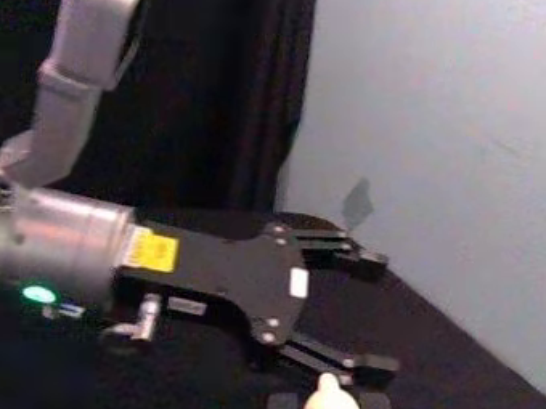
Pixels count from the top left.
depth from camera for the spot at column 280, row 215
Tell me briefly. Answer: The z-distance from the camera to the spot at column 280, row 215 is 0.864 m.
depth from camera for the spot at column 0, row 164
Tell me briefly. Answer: The z-distance from the camera to the spot at column 0, row 164 is 0.292 m.
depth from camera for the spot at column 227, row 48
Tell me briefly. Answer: The z-distance from the camera to the spot at column 227, row 48 is 0.947 m.
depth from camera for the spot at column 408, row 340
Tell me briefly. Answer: The z-distance from the camera to the spot at column 408, row 340 is 0.576 m.
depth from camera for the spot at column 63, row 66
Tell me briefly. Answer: The z-distance from the camera to the spot at column 63, row 66 is 0.243 m.
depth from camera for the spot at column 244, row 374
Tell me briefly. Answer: The z-distance from the camera to the spot at column 244, row 374 is 0.486 m.
